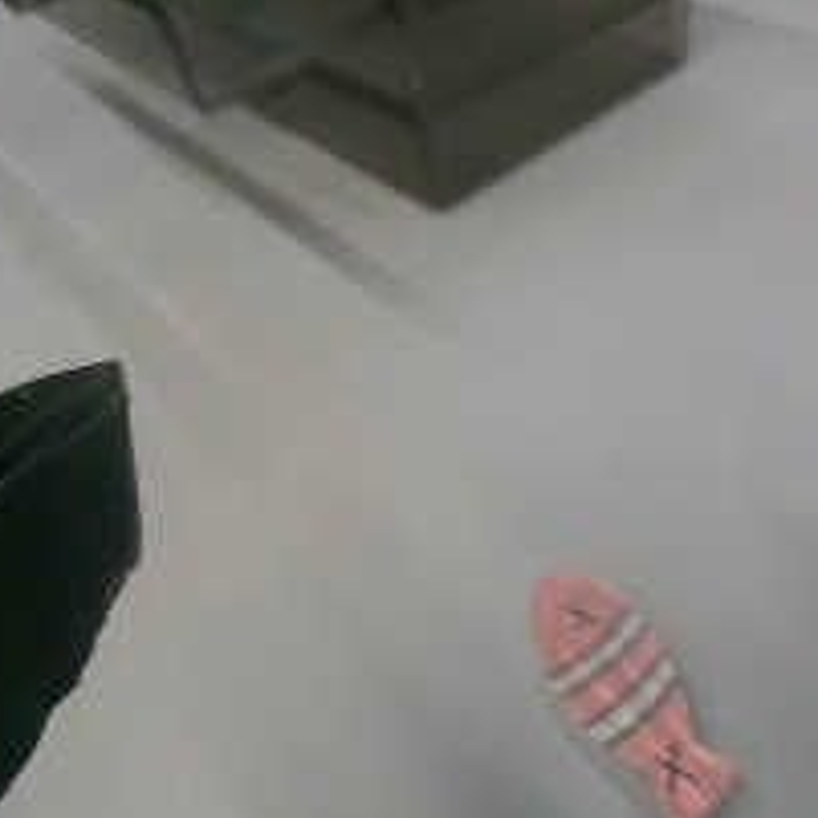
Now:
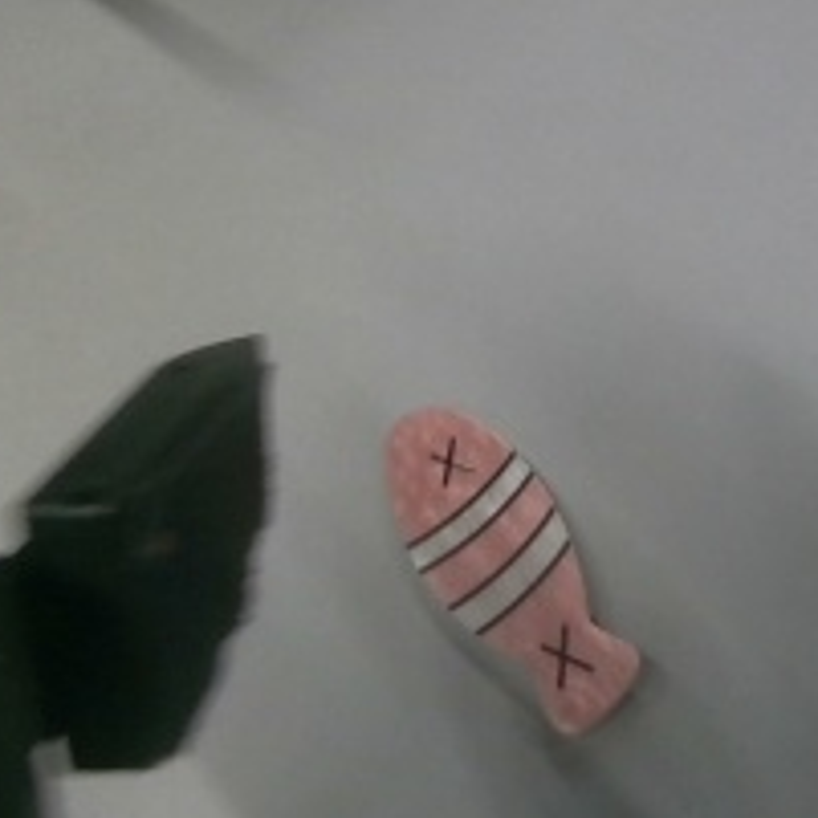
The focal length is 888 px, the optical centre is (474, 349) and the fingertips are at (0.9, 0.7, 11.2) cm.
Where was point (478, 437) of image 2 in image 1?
[602, 594]
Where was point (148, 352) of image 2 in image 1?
[337, 515]
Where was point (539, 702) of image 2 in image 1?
[654, 802]
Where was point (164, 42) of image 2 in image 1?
[342, 267]
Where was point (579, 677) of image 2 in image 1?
[686, 785]
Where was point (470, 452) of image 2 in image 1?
[597, 606]
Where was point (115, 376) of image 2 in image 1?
[312, 533]
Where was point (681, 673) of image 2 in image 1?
[768, 787]
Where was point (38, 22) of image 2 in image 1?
[242, 247]
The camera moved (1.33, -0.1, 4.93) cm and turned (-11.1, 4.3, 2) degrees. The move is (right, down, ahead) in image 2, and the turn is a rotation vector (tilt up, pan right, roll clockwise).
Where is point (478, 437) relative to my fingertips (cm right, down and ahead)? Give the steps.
In image 1: (602, 594)
Lens distortion: small
Without the rotation = (602, 594) rotated by (11.1, -4.3, -2) degrees = (536, 412)
Disparity in x = 536 - 478 = 58 px
Pixels from centre = 536 - 474 = 62 px
Depth = (focal length * move right - pixels from centre * move ahead) / disparity = (888 * 1.33 - 62 * 4.93) / 58 = (1181.04 - 305.66) / 58 = 875.38 / 58 = 15.1 cm
Right of the camera = (x - centre x) * depth / focal length = (478 - 474) * 15.1 / 888 = 0.1 cm
Down from the camera = (y - centre y) * depth / focal length = (437 - 349) * 15.1 / 888 = 1.5 cm
Offset = (right, down, depth) - fingertips = (0.1, 1.5, 15.1) - (0.9, 0.7, 11.2) = (-0.8, 0.8, 3.9) cm
Is that point where the fingertips would close? no
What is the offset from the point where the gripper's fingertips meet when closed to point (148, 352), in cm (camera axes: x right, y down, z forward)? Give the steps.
In image 1: (337, 515)
Lens distortion: small
Without the rotation = (337, 515) rotated by (11.1, -4.3, -2) degrees = (274, 348)
Disparity in x = 274 - 148 = 126 px
Pixels from centre = 274 - 474 = -200 px
Depth = (focal length * move right - pixels from centre * move ahead) / disparity = (888 * 1.33 - (-200) * 4.93) / 126 = (1181.04 - (-986)) / 126 = 2167.04 / 126 = 17.2 cm
Right of the camera = (x - centre x) * depth / focal length = (148 - 474) * 17.2 / 888 = -6.3 cm
Down from the camera = (y - centre y) * depth / focal length = (352 - 349) * 17.2 / 888 = 0.1 cm
Offset = (right, down, depth) - fingertips = (-6.3, 0.1, 17.2) - (0.9, 0.7, 11.2) = (-7.2, -0.6, 6.0) cm
Is that point where the fingertips would close? no
